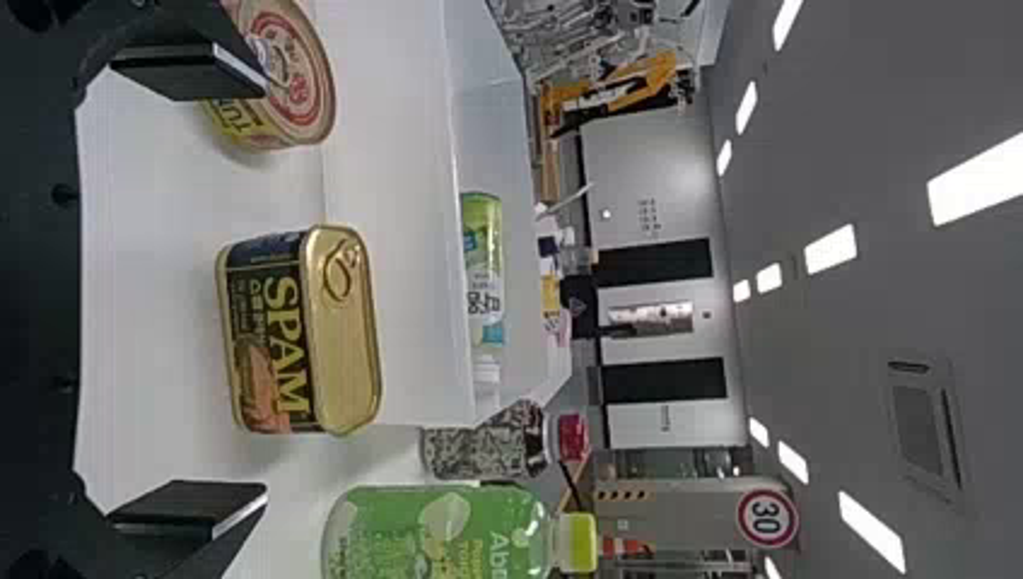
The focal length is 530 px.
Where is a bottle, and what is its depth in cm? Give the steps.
Pixel: (406, 531)
Endpoints: (324, 533), (594, 533)
Span in the image = 594 - 324 = 270 px
Actual span ≈ 15.8 cm
Depth = focal length × actual span / span in the image = 530 × 15.8 / 270 = 31.0 cm
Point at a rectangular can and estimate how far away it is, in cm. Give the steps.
Pixel: (293, 276)
Endpoints: (288, 235), (311, 429)
Span in the image = √((311 - 288)² + (429 - 235)²) = 195 px
Actual span ≈ 9.1 cm
Depth = focal length × actual span / span in the image = 530 × 9.1 / 195 = 24.7 cm
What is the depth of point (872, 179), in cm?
385.3
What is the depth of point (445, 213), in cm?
31.7
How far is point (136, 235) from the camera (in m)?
0.210
